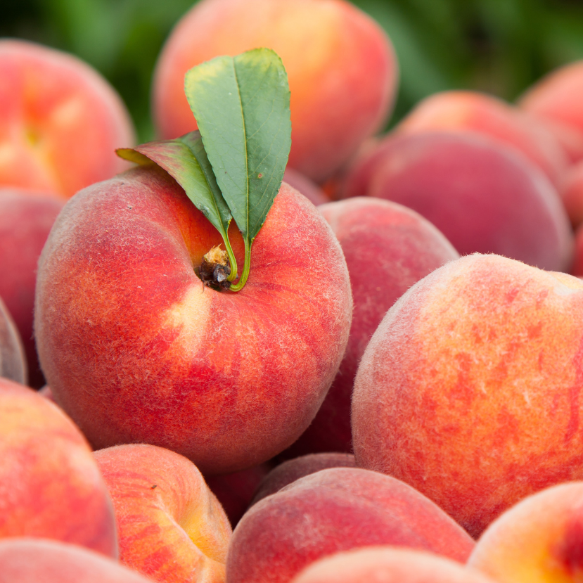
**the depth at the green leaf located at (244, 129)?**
About 272 millimeters.

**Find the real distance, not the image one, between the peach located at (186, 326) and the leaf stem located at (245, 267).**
About 22 millimeters.

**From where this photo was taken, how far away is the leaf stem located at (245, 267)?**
About 259 millimeters.

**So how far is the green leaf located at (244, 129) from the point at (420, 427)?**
About 85 millimeters.

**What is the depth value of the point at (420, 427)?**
About 243 millimeters.

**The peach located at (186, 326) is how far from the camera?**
About 246 millimeters.

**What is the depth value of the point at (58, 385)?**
About 261 millimeters.

